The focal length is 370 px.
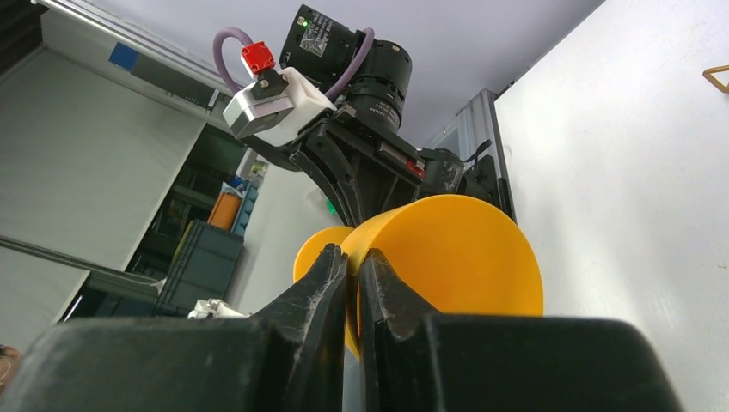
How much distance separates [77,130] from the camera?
2.541 metres

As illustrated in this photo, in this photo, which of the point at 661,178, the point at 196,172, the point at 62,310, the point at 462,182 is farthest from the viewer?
the point at 196,172

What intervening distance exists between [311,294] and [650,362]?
69 mm

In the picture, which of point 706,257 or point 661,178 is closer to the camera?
point 706,257

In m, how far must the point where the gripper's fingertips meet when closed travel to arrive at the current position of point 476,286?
0.062

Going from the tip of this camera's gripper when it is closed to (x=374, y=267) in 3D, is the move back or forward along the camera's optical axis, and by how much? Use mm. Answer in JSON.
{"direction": "back", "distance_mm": 39}

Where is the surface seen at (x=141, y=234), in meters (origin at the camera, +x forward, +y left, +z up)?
(2.394, 1.432, -0.198)

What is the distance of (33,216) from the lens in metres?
2.193

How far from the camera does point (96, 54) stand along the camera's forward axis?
269.0 centimetres

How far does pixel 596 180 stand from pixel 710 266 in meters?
0.162

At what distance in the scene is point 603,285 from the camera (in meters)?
0.402

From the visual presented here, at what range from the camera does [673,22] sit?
452mm

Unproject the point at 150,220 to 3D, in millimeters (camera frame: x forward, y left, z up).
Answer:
(2465, 1410, -106)

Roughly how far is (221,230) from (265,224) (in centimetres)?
30.1

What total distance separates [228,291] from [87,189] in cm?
118.6

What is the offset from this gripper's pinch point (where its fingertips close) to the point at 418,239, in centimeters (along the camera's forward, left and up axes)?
(1.3, -2.7, 0.3)

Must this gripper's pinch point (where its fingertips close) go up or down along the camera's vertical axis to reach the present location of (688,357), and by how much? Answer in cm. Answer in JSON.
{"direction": "down", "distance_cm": 11.3}

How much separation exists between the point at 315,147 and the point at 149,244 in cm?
264.5

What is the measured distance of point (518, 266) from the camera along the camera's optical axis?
160mm

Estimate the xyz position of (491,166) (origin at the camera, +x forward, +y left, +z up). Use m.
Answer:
(0.642, -0.225, 0.067)

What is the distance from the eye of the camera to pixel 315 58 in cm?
32.2

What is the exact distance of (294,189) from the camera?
2.742 metres

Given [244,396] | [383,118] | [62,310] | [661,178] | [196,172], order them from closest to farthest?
1. [244,396]
2. [383,118]
3. [661,178]
4. [62,310]
5. [196,172]

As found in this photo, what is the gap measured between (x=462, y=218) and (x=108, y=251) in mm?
2679

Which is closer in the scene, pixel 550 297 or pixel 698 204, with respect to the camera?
pixel 698 204

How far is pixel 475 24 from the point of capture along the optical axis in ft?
2.214

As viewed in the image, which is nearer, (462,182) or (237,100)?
(237,100)
